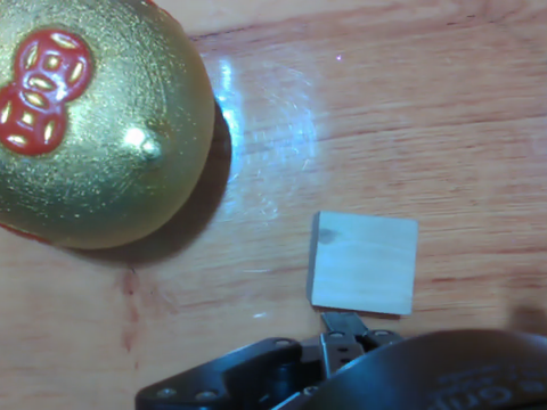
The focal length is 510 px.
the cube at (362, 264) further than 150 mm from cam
yep
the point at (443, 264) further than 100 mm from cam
yep
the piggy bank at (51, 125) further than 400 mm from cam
nope
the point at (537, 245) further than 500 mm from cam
nope
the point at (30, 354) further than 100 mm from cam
yep
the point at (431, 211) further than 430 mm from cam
nope
